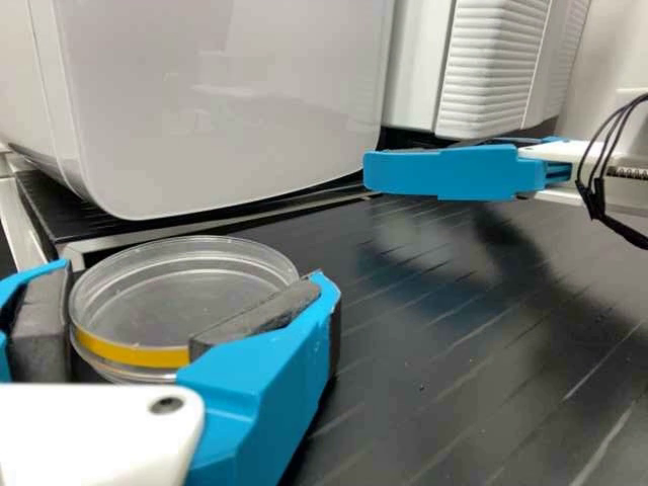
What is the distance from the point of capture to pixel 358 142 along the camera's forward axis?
0.411m

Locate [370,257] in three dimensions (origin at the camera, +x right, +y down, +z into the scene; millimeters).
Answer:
(30, 11, 278)

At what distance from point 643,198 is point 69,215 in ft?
1.120

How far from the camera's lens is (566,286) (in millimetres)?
259

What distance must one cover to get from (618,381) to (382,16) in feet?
1.043

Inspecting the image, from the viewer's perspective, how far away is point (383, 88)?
414mm

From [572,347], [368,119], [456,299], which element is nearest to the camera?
[572,347]

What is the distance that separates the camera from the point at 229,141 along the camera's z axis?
0.303 meters

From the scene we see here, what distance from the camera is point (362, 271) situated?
0.259 m

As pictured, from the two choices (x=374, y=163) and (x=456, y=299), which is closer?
(x=456, y=299)

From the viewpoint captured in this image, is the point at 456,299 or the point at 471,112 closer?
the point at 456,299

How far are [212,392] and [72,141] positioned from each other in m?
0.205

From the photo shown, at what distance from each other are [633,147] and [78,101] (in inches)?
11.28

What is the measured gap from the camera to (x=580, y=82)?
0.608 m

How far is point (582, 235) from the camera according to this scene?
13.16 inches

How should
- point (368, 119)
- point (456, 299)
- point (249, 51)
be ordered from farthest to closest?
point (368, 119) > point (249, 51) > point (456, 299)

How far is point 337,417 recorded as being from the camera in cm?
15.8

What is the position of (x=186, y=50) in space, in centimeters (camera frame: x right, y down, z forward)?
(-7.7, -10.8, 26.1)

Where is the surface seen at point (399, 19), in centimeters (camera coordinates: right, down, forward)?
(7.1, -19.8, 41.4)

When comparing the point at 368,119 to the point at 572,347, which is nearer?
the point at 572,347

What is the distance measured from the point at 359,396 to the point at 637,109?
0.204m

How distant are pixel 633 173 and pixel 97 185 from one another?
0.287 m

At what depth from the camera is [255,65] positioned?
29.8cm
